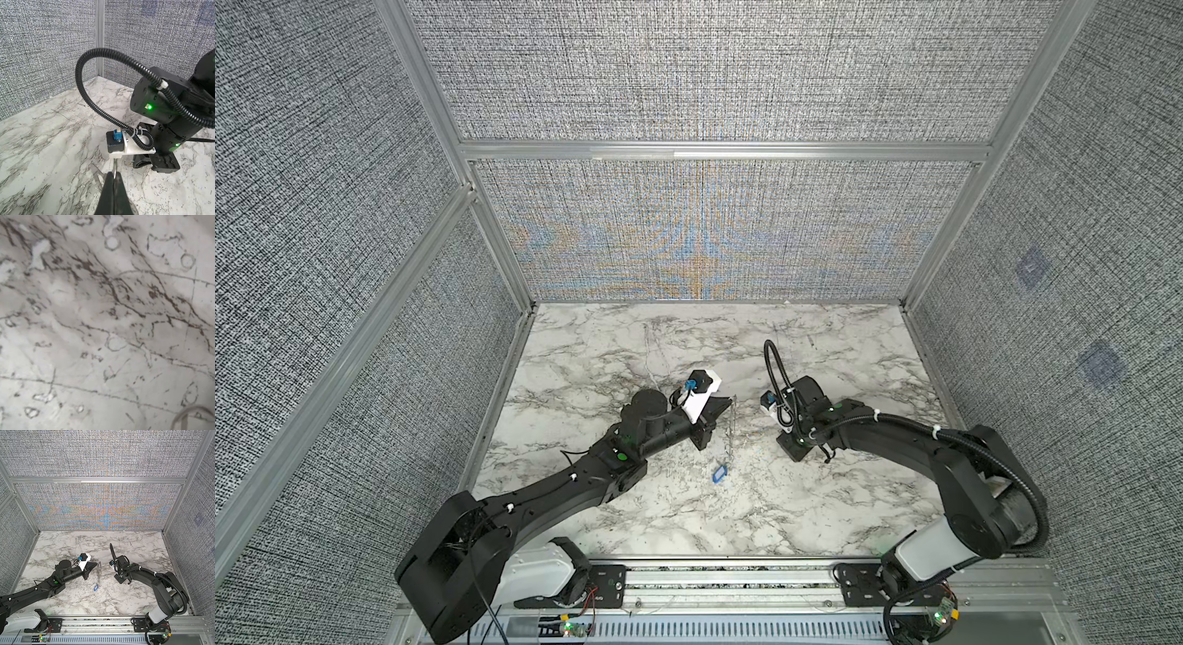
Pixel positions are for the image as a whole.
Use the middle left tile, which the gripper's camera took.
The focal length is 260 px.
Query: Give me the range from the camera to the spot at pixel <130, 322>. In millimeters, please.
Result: That's 104 mm.
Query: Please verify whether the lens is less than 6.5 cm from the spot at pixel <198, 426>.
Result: no
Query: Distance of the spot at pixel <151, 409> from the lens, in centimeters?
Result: 10.6 cm from the camera.
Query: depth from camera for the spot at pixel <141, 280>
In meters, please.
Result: Roughly 0.102 m from the viewpoint.
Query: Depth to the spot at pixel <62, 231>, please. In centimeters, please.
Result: About 10.6 cm from the camera.
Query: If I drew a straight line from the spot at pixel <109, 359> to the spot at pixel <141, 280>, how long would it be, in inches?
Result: Approximately 1.2 in.
